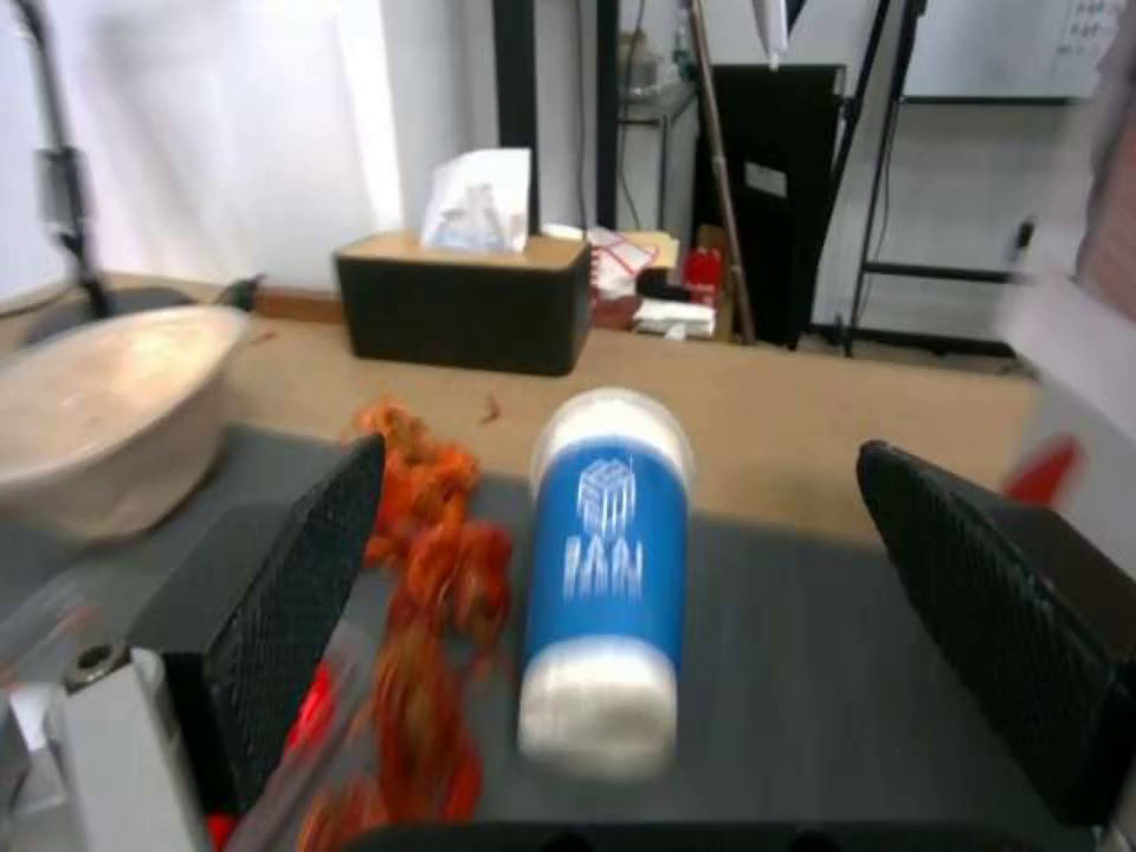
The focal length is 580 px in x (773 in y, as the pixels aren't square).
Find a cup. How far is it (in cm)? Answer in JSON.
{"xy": [606, 555], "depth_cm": 24.9}
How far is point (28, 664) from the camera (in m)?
0.282
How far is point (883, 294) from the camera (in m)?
2.522
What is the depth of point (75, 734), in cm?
6.1
